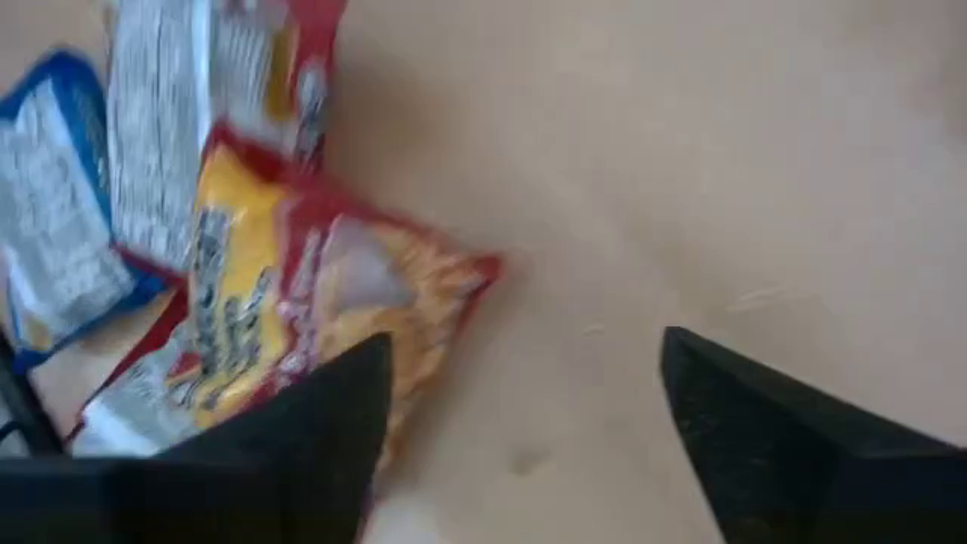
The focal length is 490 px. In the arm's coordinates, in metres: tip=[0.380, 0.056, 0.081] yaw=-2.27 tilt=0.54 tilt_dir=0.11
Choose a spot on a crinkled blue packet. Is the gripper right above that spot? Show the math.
Crinkled blue packet: at (68, 281)
Going straight down, the gripper lands at: (597, 322)
Gap right in the picture ~ -0.262 m
Gap up in the picture ~ 0.013 m
Picture right, in the arm's axes = (cos(yaw), sin(yaw)) = (cos(-2.27), sin(-2.27)) = (-0.644, -0.765)
Picture up, in the arm's axes = (-sin(yaw), cos(yaw)) = (0.765, -0.644)
Move = gap right * picture right + gap up * picture up = -0.262 * (-0.644, -0.765) + 0.013 * (0.765, -0.644) = (0.179, 0.192) m
Goal = tip + move = (0.380, 0.056) + (0.179, 0.192) = (0.559, 0.248) m
Distance to move = sqrt(0.179**2 + 0.192**2) = 0.262 m
Lined up (within 0.02 m)? 0.262 >= 0.02, so no
